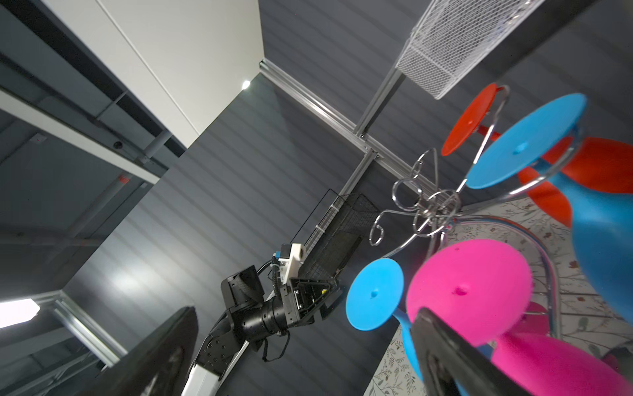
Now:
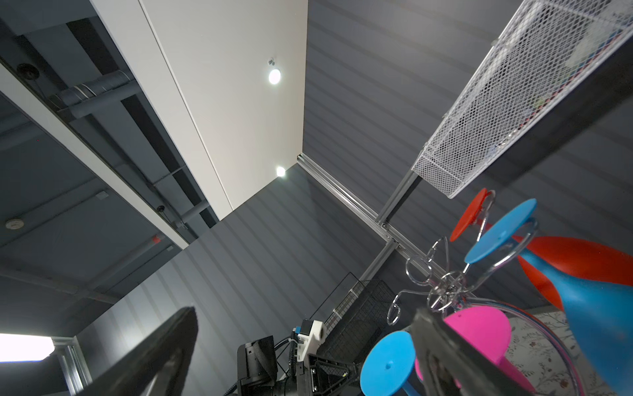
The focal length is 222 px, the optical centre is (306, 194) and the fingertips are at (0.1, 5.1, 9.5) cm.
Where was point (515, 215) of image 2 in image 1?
[545, 120]
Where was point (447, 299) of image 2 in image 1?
[437, 222]
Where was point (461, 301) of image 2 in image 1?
[451, 221]
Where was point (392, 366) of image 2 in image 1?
[378, 294]
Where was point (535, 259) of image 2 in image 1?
[555, 175]
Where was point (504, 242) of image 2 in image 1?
[530, 164]
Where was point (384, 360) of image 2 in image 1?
[369, 288]
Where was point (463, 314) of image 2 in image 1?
[461, 247]
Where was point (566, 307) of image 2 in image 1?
[578, 225]
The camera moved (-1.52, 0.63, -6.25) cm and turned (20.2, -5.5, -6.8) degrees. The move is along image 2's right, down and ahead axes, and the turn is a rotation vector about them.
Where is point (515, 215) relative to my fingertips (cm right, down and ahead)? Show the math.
In image 1: (545, 120)
Lens distortion: small
With the camera's turn undone = (545, 120) rotated by (-20.2, 5.5, 6.8) degrees = (590, 229)
Disparity in x = 590 - 515 = 75 px
Pixels from centre = 590 - 306 = 284 px
Depth = (focal length × move right - pixels from centre × move ahead) / disparity = (222 × (-1.52) - 284 × (-6.25)) / 75 = (-337.44 - (-1775)) / 75 = 1437.56 / 75 = 19.2 cm
Right of the camera ≈ 18.2 cm
Down from the camera ≈ 1.7 cm
Offset = (right, down, depth) - fingertips = (18.2, 1.7, 19.2) - (0.1, 5.1, 9.5) = (18.1, -3.4, 9.7) cm
Between the fingers? no
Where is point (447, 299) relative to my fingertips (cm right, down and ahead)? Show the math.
In image 1: (437, 222)
Lens distortion: small, but non-square pixels can throw off triangulation
Depth ≈ 24.9 cm
Right of the camera ≈ 15.9 cm
Down from the camera ≈ 11.0 cm
Offset = (right, down, depth) - fingertips = (15.9, 11.0, 24.9) - (0.1, 5.1, 9.5) = (15.8, 5.9, 15.4) cm
Between the fingers? no
